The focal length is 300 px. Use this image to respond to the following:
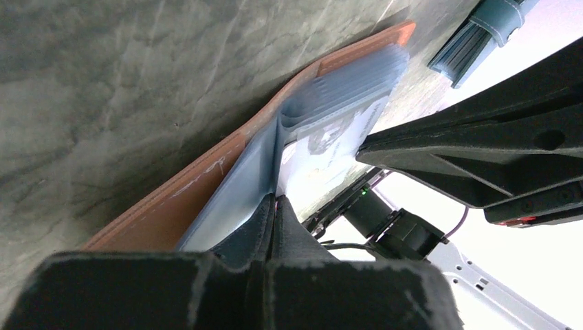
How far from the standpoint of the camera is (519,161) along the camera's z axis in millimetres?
147

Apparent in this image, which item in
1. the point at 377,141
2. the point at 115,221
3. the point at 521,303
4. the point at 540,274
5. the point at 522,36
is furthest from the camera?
the point at 540,274

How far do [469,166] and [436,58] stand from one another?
122 mm

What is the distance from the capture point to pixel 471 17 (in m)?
0.216

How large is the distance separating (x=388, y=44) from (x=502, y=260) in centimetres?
72.2

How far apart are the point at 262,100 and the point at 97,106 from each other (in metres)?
0.055

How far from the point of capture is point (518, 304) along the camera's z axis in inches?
13.85

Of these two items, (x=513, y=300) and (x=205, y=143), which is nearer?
(x=205, y=143)

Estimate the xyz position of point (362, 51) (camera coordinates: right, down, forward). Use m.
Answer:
(0.029, -0.047, 0.121)

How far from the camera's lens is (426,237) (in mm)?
418

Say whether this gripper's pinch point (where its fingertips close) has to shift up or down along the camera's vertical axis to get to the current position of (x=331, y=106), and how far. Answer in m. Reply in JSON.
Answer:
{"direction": "up", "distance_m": 0.040}

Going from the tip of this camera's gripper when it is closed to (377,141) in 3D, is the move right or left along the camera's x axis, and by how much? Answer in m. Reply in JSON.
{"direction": "right", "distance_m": 0.052}

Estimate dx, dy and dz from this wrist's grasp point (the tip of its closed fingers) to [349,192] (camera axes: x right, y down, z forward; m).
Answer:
(0.096, 0.022, 0.306)

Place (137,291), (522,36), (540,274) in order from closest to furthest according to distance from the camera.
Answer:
(137,291)
(522,36)
(540,274)

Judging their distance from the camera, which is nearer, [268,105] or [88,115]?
[88,115]

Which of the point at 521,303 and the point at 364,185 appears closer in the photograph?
the point at 521,303

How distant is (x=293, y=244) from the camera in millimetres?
85

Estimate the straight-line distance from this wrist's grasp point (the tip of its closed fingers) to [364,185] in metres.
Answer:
0.349

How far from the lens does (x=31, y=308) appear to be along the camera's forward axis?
30 mm

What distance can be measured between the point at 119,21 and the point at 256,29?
3.5 cm

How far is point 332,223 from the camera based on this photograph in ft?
1.577

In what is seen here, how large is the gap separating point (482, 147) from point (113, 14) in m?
0.140

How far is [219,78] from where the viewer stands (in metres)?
0.082

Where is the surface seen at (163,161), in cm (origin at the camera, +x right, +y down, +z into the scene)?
(-3.9, -0.2, 9.1)

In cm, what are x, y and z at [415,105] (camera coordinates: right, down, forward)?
(14.2, -7.0, 33.7)

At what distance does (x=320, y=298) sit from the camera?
0.031 meters
